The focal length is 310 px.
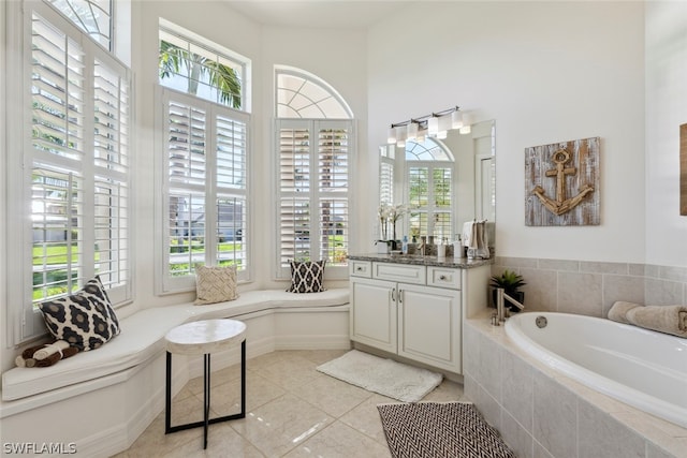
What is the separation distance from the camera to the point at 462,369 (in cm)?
234

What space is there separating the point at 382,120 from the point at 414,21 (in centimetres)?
103

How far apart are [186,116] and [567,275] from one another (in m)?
3.55

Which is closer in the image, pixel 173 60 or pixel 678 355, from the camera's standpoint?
pixel 678 355

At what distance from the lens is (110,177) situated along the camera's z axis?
2.27 m

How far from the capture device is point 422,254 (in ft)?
10.1

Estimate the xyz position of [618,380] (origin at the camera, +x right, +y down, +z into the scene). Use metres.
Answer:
(1.70, 0.94, 1.92)

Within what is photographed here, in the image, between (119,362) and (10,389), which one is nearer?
(10,389)

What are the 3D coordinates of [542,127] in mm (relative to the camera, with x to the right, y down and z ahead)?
(1587, -813, 2480)

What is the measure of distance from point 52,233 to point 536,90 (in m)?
3.51

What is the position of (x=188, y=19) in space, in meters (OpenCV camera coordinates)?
(-1.49, -2.01, 2.99)

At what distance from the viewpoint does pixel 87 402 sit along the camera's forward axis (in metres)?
1.62

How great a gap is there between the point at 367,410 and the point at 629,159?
2.51 m

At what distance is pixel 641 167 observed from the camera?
7.04 feet

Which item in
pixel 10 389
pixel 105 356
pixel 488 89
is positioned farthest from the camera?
pixel 488 89

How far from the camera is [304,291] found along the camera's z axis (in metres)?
3.37

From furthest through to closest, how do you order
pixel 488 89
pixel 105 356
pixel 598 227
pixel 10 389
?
pixel 488 89 > pixel 598 227 > pixel 105 356 > pixel 10 389

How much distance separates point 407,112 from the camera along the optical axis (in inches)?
129

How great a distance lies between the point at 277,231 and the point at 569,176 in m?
2.78

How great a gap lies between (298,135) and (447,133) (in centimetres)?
163

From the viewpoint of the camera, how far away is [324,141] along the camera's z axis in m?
3.61

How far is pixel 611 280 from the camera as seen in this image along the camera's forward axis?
2.25 meters

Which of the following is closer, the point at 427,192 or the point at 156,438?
the point at 156,438
